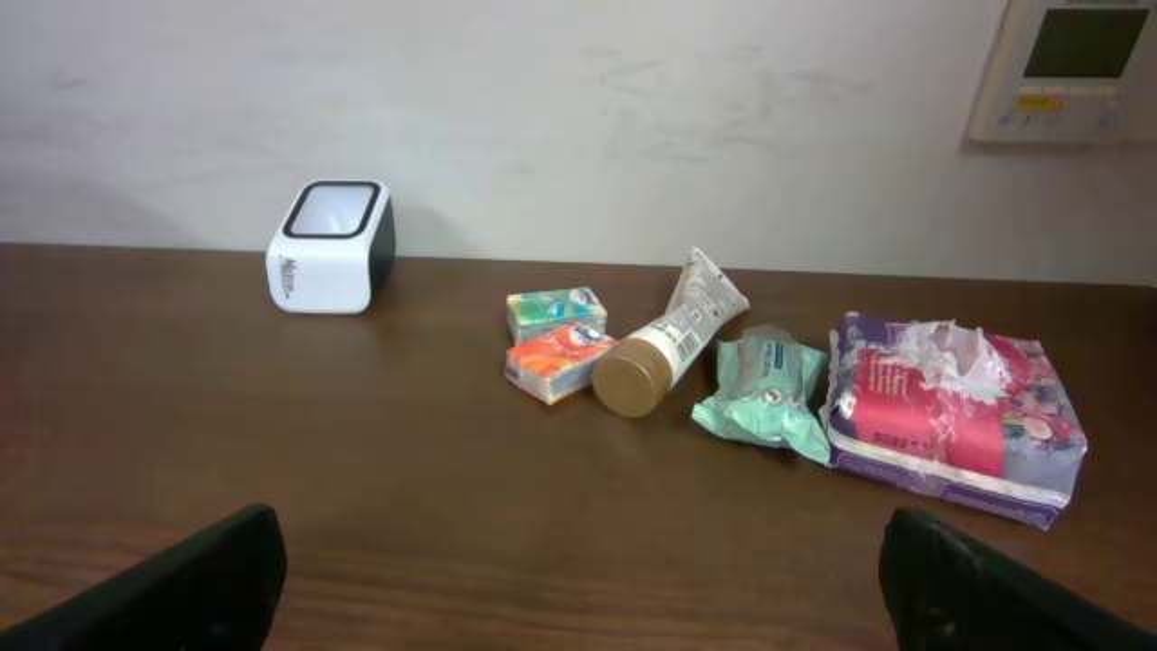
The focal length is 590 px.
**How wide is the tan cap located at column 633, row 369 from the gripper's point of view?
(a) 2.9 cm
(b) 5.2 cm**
b

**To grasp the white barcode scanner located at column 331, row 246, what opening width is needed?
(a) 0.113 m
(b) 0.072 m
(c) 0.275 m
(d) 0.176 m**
a

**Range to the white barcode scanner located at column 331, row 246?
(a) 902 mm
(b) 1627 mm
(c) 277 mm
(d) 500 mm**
d

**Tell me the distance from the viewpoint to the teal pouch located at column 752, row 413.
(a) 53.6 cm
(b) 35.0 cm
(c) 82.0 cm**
b

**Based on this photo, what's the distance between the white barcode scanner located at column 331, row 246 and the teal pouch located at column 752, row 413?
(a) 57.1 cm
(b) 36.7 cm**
b

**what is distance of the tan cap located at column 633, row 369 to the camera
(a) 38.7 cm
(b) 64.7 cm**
a

